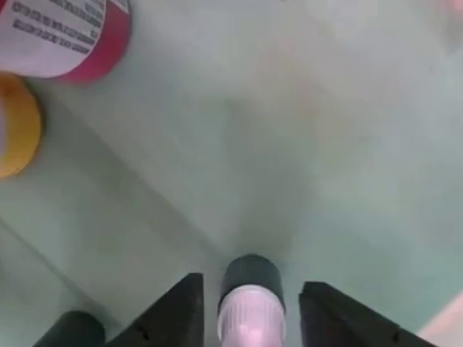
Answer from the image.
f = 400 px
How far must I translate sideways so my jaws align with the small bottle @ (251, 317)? 0.3 centimetres left.
